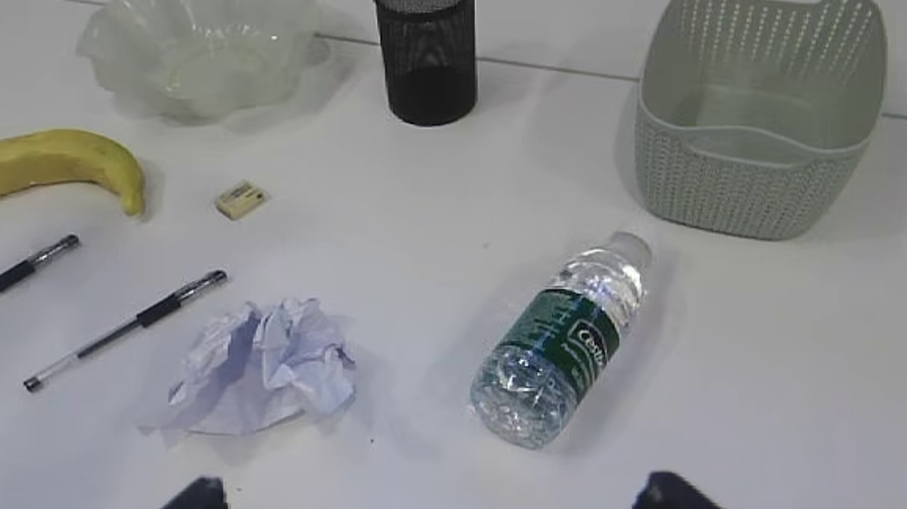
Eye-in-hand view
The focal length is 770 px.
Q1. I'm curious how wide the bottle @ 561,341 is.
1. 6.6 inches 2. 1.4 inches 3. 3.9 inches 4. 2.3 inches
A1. 4

